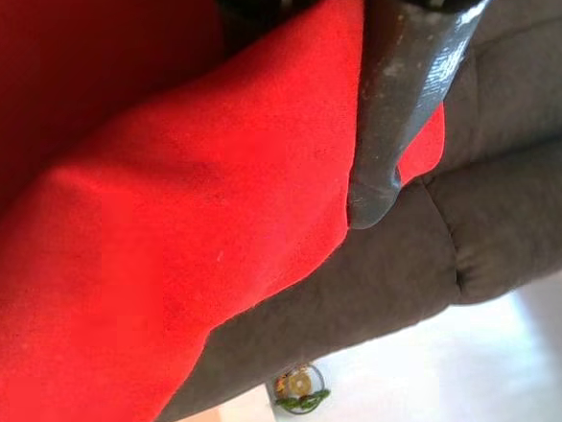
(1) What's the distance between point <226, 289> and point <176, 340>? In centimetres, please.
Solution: 1.4 centimeters.
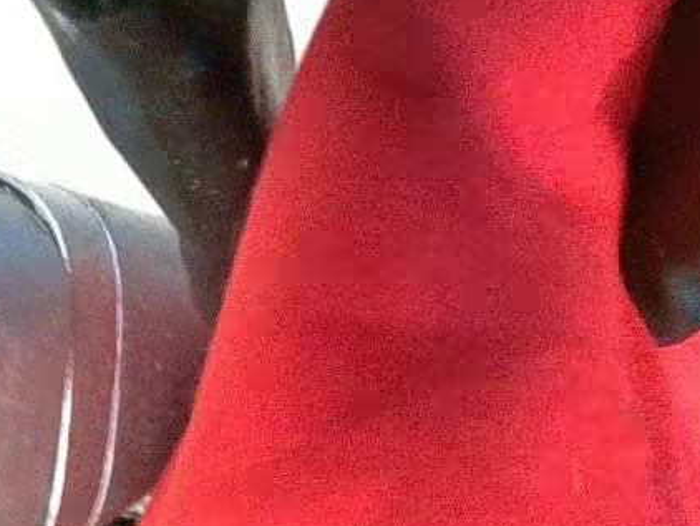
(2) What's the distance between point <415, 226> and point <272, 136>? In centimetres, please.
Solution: 1.7 centimeters.
